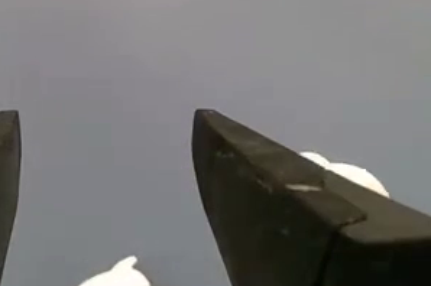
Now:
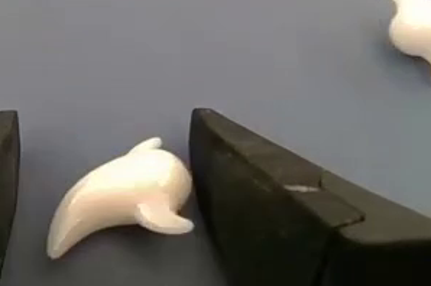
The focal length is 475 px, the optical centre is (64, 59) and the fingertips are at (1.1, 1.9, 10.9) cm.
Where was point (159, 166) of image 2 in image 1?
[132, 284]
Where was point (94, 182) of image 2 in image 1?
out of view
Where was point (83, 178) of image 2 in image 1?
out of view
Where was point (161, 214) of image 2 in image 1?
out of view
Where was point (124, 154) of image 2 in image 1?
[109, 269]
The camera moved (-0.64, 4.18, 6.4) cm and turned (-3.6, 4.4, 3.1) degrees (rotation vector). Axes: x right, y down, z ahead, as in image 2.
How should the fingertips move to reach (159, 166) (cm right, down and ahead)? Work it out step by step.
Match in image 1: (132, 284)
Lens distortion: small
Without the rotation = (132, 284) rotated by (3.6, -4.4, -3.1) degrees = (105, 244)
Parallax in y = 244 - 166 = 78 px
Pixels from centre = 244 - 59 = 185 px
Depth = (focal length * move down - pixels from centre * move ahead) / parallax = (475 * 4.18 - 185 * 6.4) / 78 = (1985.5 - 1184) / 78 = 801.5 / 78 = 10.3 cm
Right of the camera = (x - centre x) * depth / focal length = (159 - 64) * 10.3 / 475 = 2.1 cm
Down from the camera = (y - centre y) * depth / focal length = (166 - 59) * 10.3 / 475 = 2.3 cm
From the fingertips = (right, down, depth) - fingertips = (2.1, 2.3, 10.3) - (1.1, 1.9, 10.9) = (1.0, 0.4, -0.6) cm
Between the fingers? yes
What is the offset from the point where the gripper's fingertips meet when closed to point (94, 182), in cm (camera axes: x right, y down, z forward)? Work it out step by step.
Match in image 1: out of view, so can't triangulate
Estimated depth: about 9.8 cm
Right of the camera = (x - centre x) * depth / focal length = (94 - 64) * 9.8 / 475 = 0.6 cm
Down from the camera = (y - centre y) * depth / focal length = (182 - 59) * 9.8 / 475 = 2.5 cm
From the fingertips = (right, down, depth) - fingertips = (0.6, 2.5, 9.8) - (1.1, 1.9, 10.9) = (-0.5, 0.6, -1.1) cm
Between the fingers? yes
